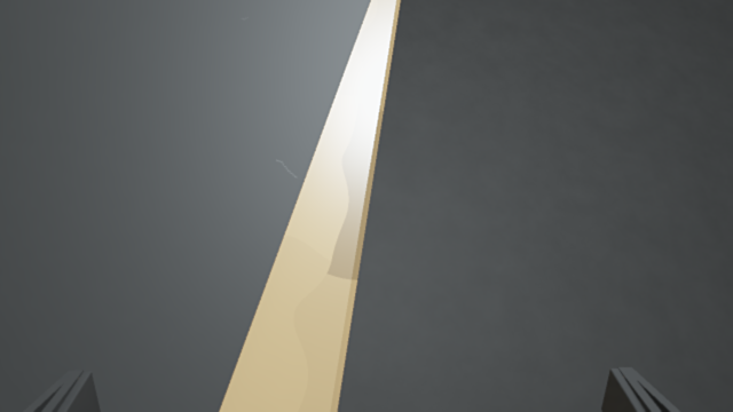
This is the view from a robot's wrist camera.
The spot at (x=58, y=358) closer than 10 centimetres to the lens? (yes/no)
No.

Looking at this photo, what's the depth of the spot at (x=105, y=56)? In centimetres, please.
20.0 centimetres.

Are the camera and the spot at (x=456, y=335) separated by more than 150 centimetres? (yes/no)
No.

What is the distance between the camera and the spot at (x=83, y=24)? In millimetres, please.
205 millimetres.

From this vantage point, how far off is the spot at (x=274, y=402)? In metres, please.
0.152 metres.

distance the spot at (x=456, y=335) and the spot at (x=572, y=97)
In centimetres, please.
60.8 centimetres.

